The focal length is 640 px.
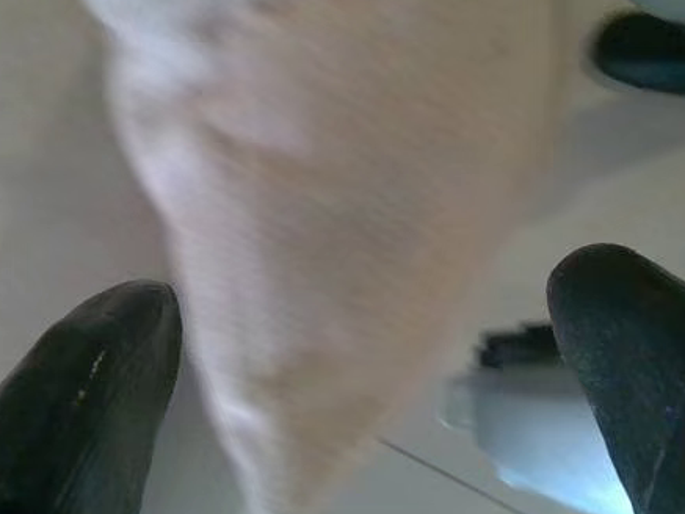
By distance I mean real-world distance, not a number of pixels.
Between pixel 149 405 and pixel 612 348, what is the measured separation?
0.064 meters

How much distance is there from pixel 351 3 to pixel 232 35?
0.020 metres

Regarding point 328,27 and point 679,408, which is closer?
point 679,408

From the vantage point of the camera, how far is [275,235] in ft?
0.336

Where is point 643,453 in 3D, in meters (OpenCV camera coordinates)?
(0.037, 0.024, 0.082)

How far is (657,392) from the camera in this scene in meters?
0.077

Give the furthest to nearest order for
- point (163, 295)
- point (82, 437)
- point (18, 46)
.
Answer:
point (18, 46) → point (163, 295) → point (82, 437)

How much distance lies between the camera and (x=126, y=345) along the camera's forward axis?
0.078 m

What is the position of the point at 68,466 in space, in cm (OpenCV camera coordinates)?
(-2.7, 2.0, 6.2)

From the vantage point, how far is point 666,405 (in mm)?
75

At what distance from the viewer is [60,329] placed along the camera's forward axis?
78 millimetres

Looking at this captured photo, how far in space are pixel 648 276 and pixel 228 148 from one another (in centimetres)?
6.4

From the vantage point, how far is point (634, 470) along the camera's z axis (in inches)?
3.31

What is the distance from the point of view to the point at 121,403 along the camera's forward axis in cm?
7.4

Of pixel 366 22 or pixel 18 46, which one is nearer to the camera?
pixel 366 22

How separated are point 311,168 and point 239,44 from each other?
0.075ft

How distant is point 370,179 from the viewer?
107 millimetres

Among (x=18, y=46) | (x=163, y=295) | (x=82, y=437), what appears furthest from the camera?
(x=18, y=46)

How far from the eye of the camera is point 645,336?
79 mm

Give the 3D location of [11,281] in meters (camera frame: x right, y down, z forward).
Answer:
(-0.174, 0.013, 0.327)
